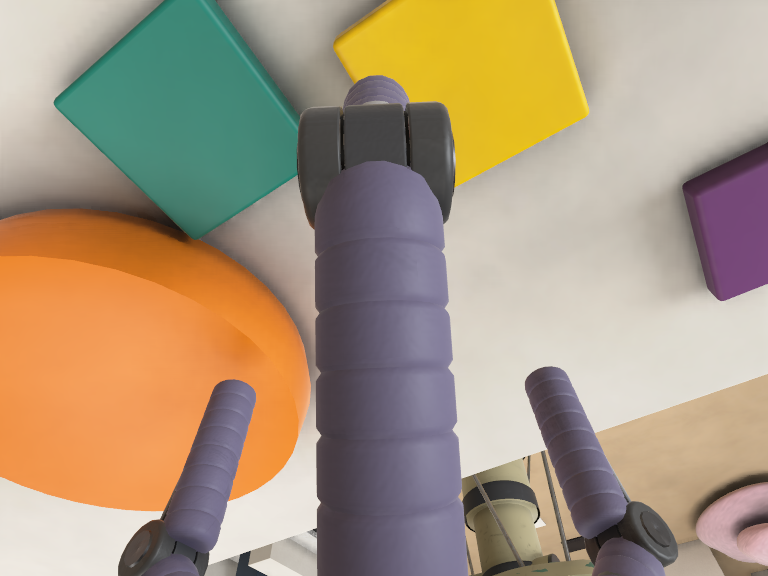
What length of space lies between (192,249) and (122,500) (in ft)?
0.436

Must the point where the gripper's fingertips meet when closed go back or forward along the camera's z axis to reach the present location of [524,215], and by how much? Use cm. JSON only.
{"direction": "forward", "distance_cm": 3.2}

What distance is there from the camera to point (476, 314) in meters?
0.193

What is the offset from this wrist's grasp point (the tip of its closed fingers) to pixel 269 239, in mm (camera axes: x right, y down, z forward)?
(-43, -26, 36)

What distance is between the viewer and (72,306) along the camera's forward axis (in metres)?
0.142

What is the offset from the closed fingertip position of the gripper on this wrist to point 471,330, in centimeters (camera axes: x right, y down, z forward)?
(3.7, 1.0, 6.6)

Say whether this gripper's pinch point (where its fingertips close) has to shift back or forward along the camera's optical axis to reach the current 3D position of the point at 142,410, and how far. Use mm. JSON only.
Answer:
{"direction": "forward", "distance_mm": 39}

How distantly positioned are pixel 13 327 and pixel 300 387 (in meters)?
0.096

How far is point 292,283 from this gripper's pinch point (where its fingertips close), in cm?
6.2

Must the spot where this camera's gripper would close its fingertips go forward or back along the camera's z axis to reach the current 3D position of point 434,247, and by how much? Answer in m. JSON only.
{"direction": "back", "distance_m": 0.087}

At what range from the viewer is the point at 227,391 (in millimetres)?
141

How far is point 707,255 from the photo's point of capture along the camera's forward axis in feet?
0.546

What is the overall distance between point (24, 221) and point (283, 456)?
5.07 inches

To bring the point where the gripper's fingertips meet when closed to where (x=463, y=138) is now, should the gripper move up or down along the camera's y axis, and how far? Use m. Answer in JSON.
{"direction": "up", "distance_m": 0.053}

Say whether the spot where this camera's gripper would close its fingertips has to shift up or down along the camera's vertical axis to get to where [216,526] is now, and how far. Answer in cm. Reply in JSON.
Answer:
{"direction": "down", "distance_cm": 5.1}

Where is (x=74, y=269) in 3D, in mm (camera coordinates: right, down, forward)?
(-93, -6, 138)

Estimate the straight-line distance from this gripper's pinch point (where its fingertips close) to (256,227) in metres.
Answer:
0.064

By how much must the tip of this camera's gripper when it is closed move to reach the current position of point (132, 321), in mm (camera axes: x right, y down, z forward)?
(-80, 3, 13)

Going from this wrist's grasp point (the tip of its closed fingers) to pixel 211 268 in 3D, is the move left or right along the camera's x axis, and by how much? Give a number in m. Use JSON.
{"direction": "left", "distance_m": 0.060}

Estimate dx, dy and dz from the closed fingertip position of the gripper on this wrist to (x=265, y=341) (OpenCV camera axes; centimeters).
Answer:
(-4.3, 1.1, 3.2)
